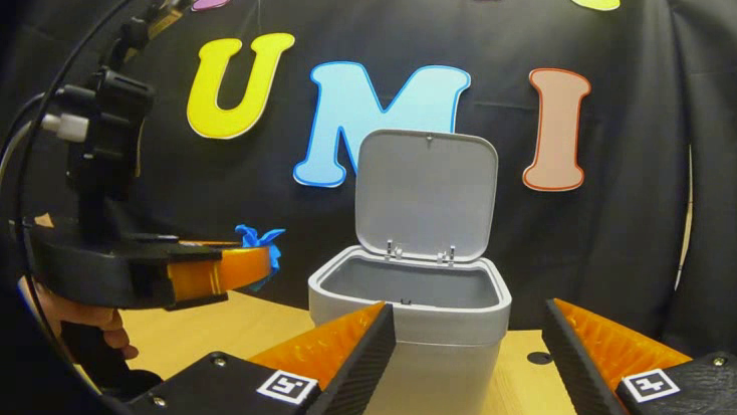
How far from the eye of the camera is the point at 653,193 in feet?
1.722

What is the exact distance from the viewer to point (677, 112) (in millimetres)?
460

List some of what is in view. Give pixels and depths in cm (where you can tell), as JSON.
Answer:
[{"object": "bin", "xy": [416, 371], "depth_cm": 28.6}, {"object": "paper", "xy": [261, 240]}]

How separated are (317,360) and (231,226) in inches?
28.95

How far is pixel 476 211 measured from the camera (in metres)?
0.430

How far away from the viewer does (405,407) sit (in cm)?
31.2

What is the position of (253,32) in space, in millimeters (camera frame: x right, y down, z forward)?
(-354, -495, 703)

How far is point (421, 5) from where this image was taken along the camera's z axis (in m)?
0.613

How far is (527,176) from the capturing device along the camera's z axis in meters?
0.612

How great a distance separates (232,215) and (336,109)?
0.393 metres

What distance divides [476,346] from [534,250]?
1.539 feet

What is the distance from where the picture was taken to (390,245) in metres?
0.474

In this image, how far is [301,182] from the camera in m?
0.699

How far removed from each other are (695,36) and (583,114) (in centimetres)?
44.2

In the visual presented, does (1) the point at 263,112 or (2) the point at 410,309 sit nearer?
(2) the point at 410,309

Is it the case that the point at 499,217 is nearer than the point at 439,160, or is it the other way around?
the point at 439,160

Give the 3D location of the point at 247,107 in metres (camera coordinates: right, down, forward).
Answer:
(-0.312, -0.256, 0.709)

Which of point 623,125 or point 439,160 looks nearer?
point 439,160
